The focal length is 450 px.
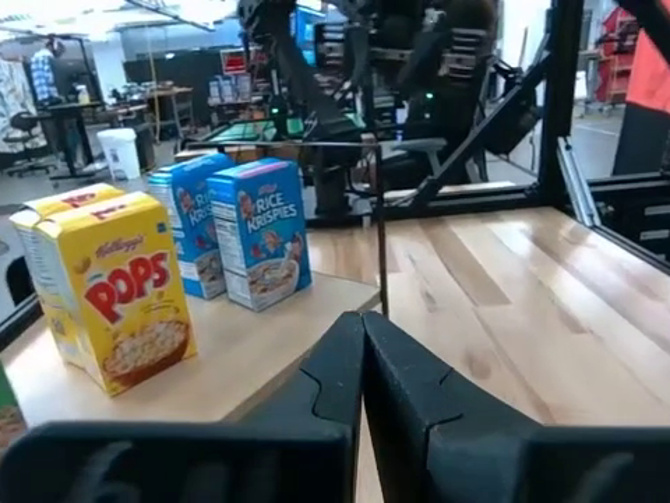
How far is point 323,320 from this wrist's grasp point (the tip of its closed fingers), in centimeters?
28.5

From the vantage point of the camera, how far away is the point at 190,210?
0.414 meters

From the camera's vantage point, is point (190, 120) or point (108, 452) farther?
point (190, 120)

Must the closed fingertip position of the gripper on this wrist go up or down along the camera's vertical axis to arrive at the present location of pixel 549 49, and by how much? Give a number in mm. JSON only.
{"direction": "up", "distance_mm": 311}

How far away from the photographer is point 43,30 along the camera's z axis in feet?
15.098

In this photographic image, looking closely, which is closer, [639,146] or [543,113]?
[543,113]

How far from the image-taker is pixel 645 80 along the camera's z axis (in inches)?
114.15

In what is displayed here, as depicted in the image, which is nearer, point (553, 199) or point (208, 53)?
point (553, 199)

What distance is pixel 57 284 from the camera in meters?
0.296

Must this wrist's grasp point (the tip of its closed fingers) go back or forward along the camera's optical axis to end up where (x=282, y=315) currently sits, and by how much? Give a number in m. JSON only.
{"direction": "forward", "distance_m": 0.297}

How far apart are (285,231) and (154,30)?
535.9cm

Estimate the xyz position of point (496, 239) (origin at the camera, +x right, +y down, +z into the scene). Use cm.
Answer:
(22.6, -1.6, 64.0)

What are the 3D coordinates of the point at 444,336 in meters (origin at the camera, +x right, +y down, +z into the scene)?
(0.105, 0.081, 0.434)

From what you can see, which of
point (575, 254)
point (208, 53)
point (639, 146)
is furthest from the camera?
point (208, 53)

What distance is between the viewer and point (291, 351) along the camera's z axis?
1.157 feet

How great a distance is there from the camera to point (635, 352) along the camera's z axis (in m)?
0.387

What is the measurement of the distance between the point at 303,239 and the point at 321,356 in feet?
1.166

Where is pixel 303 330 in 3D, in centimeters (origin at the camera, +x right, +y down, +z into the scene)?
(-2.6, 6.6, 38.0)

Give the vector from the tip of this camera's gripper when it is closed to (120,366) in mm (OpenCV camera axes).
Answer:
(-159, 61, 204)

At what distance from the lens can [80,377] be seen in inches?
13.28

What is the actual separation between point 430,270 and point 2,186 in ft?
19.513

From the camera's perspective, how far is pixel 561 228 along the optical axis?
2.160ft

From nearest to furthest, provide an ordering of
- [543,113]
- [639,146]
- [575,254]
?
[575,254], [543,113], [639,146]

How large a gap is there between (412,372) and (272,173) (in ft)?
1.107

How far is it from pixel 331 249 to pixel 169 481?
626 mm

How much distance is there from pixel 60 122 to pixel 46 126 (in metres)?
0.218

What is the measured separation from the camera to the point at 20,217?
303 mm
